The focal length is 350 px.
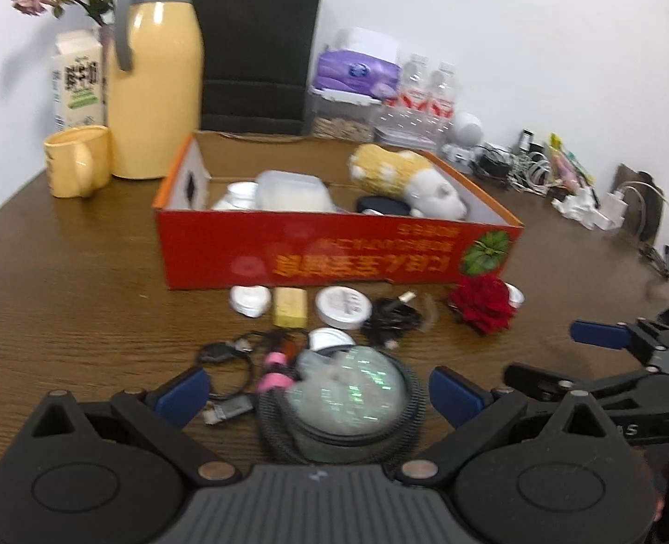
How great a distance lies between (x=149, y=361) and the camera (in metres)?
0.195

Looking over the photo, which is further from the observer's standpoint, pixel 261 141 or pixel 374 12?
pixel 374 12

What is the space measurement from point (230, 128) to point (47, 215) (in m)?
0.331

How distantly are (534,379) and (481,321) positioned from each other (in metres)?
0.095

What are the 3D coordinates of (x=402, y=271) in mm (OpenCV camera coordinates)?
(59, -1, 298)

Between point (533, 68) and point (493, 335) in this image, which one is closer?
point (493, 335)

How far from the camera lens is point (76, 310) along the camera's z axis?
213 mm

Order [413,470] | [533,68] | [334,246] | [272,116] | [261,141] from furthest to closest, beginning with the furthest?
[533,68] > [272,116] > [261,141] > [334,246] > [413,470]

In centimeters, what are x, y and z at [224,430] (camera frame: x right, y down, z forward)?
(-6.0, 8.7, 17.0)

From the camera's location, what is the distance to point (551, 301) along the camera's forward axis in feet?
1.127

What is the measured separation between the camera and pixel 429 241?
284 mm

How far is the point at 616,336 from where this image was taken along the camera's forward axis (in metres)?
0.204

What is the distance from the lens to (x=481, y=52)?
2.008 ft

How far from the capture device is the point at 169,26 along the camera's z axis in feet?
1.043

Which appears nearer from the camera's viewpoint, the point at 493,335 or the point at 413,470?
the point at 413,470

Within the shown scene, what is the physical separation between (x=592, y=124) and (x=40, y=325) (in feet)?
4.023

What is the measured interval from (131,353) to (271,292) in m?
0.117

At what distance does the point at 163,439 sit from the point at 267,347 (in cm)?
15.6

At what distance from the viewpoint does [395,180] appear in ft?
1.223

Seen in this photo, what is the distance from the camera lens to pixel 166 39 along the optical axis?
0.323 meters

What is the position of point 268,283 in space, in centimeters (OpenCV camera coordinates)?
(-5.2, 0.9, 26.9)

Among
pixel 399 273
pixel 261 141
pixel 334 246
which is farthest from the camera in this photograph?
pixel 261 141

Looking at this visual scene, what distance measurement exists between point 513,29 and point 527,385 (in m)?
0.808
